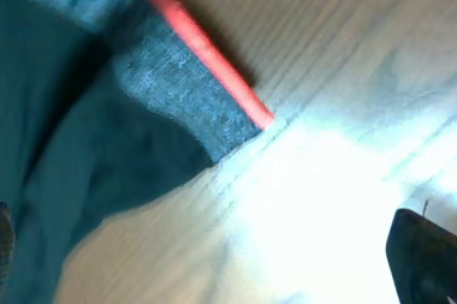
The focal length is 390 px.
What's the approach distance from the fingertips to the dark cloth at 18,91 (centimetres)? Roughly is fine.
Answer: around 15 centimetres
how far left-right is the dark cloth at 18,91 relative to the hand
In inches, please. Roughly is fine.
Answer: left: 5 inches
